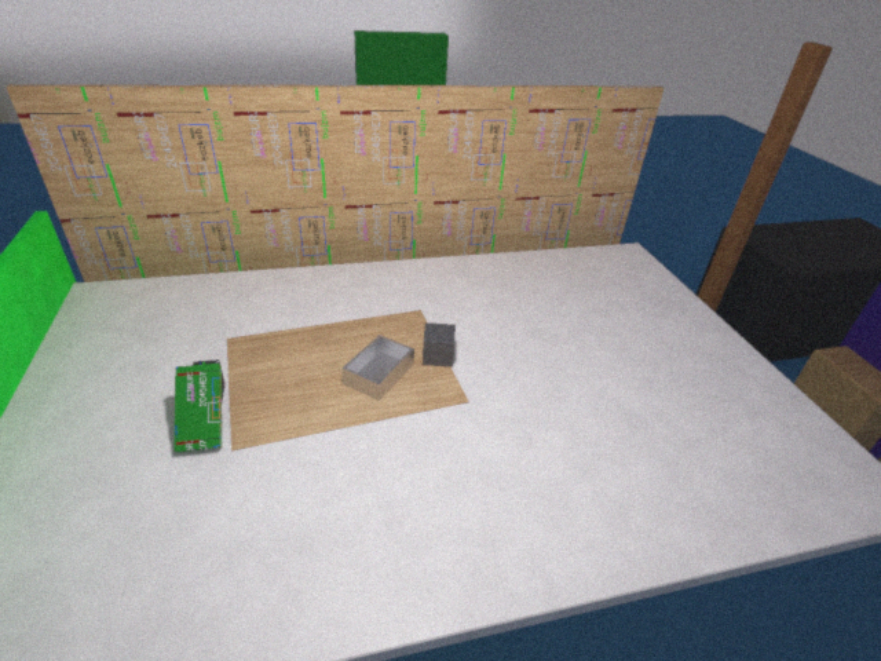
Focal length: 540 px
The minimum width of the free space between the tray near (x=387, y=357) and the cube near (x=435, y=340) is 0.6 inches.
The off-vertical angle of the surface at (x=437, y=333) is 90 deg.
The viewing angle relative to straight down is 53 deg.
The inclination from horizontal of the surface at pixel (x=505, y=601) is 0 deg.
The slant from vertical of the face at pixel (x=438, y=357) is 0 deg.
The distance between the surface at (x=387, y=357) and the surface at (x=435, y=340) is 4.2 inches.
